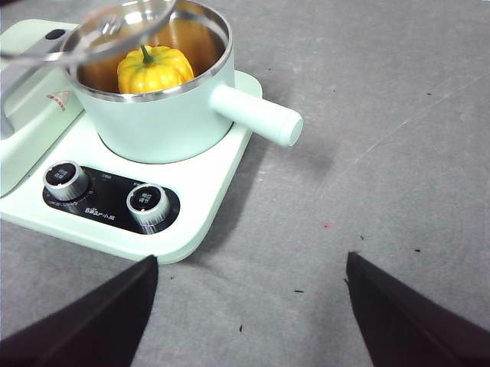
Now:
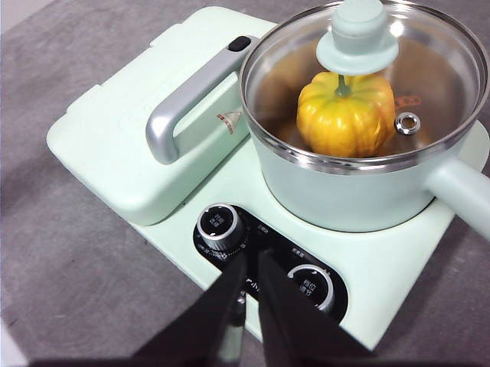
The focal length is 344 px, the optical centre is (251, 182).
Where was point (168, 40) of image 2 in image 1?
out of view
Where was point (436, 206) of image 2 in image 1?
[232, 132]
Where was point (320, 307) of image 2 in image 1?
[156, 207]
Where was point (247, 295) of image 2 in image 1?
[99, 223]
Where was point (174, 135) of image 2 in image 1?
[7, 115]
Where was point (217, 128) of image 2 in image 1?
[48, 105]
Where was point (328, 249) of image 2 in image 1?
[161, 176]
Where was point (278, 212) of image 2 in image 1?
[118, 162]
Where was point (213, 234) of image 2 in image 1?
[59, 184]
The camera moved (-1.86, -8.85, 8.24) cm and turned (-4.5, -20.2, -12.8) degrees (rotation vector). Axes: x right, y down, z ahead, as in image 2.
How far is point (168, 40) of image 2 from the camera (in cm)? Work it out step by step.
In image 1: out of view, so can't triangulate
Estimated depth ≈ 40.9 cm
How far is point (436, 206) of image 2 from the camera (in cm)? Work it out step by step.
In image 1: (232, 132)
Lens distortion: small
Without the rotation = (232, 132) rotated by (4.5, 20.2, 12.8) degrees = (372, 112)
Shift in y = 112 - 206 = -94 px
Pixels from centre = 112 - 182 = -70 px
Depth = (focal length * move down - pixels from centre * move ahead) / shift = (344 * (-8.85) - (-70) * 8.24) / (-94) = (-3044.4 - (-576.8)) / (-94) = -2467.6 / (-94) = 26.3 cm
